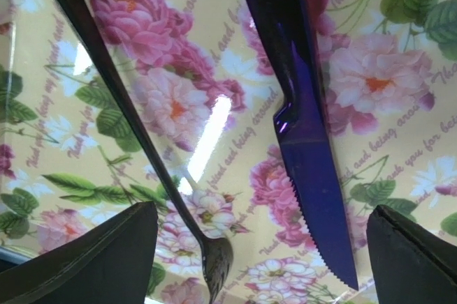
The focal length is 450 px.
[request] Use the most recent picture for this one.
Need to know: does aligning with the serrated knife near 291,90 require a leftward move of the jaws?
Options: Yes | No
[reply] No
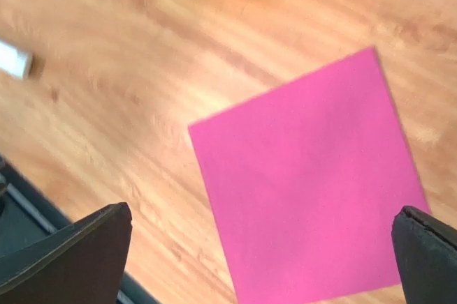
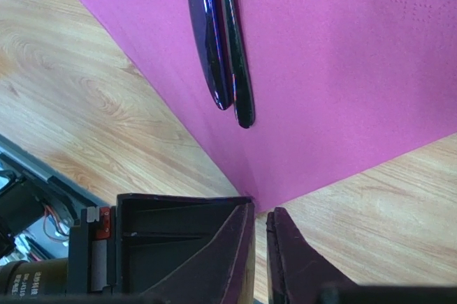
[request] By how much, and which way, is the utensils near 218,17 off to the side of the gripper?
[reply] Left by 1.9 cm.
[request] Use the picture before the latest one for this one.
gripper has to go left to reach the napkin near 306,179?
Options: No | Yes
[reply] No
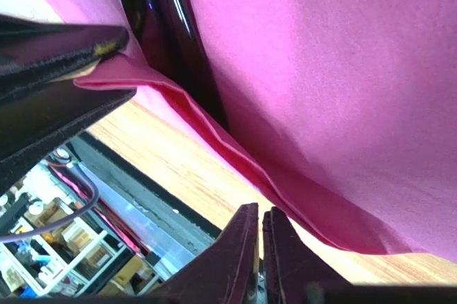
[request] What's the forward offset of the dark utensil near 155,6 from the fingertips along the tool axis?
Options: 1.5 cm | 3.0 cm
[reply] 3.0 cm
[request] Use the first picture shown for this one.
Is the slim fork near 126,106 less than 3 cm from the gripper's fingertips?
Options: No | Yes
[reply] No
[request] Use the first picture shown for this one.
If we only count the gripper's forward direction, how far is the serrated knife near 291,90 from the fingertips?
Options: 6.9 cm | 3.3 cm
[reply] 3.3 cm
